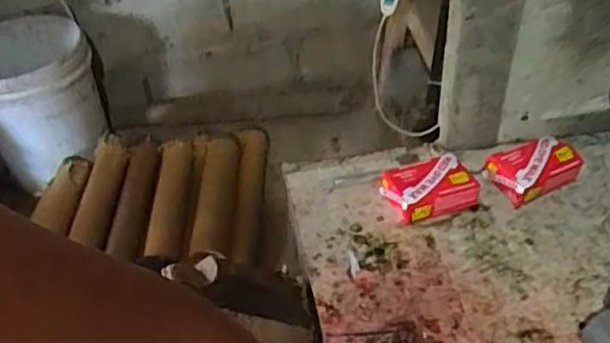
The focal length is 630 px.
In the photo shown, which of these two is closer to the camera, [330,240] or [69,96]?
[330,240]

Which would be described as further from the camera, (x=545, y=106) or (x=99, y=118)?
(x=99, y=118)

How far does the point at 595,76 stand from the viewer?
0.743 m

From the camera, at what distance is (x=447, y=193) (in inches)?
26.92

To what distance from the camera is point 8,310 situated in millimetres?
279

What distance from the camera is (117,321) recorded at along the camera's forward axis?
0.331 meters

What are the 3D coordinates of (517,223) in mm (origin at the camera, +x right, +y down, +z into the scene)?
(232, 56, 691)

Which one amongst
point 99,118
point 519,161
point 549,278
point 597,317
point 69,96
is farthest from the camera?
point 99,118

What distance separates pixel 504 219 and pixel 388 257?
0.145 m

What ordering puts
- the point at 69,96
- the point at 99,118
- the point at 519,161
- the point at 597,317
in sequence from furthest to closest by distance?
the point at 99,118
the point at 69,96
the point at 519,161
the point at 597,317

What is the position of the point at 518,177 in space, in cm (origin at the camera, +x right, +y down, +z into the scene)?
(23.5, 0.7, 69.8)

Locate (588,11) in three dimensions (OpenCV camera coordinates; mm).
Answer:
(302, -170, 677)

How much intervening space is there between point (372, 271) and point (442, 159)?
0.562 ft

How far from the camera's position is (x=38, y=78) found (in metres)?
1.271

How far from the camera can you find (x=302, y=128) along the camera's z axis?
1792mm

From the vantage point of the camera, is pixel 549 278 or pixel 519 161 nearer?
pixel 549 278

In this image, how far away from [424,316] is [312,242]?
0.477ft

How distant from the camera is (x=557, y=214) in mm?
704

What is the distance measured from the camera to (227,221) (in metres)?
1.448

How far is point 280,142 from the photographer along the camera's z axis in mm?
1756

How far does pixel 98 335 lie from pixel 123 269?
46 mm

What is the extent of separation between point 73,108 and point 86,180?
0.191 metres

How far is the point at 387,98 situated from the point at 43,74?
0.831 metres
